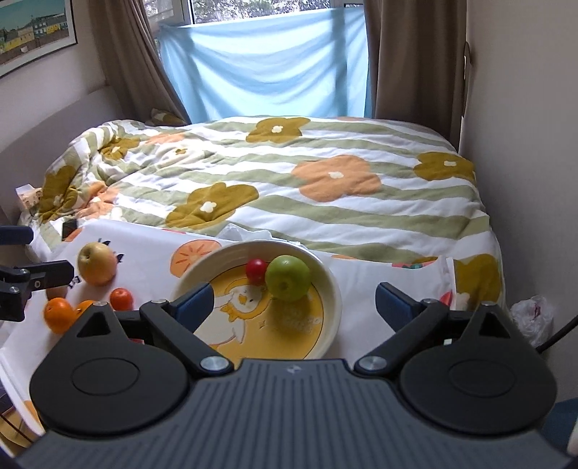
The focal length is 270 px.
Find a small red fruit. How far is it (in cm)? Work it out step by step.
Position in the image: (256, 271)
Edge pixels: (252, 284), (258, 258)
Apparent size = sqrt((258 - 252)^2 + (284 - 258)^2) = 27 px
Real size: about 3.4 cm
Distance from the camera = focal length * real size / apparent size = 270 * 3.4 / 27 = 34.0 cm
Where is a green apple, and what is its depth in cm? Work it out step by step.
Position in the image: (288, 277)
Edge pixels: (264, 279), (311, 279)
Apparent size = 311 - 264 = 47 px
Real size: about 5.3 cm
Distance from the camera = focal length * real size / apparent size = 270 * 5.3 / 47 = 30.4 cm
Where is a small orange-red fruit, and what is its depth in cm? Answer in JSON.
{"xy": [121, 298], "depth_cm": 30.8}
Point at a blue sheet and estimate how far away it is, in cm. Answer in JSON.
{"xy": [267, 65], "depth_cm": 138.1}
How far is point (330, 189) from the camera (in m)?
0.80
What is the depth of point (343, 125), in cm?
111.7
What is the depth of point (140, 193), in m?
0.96
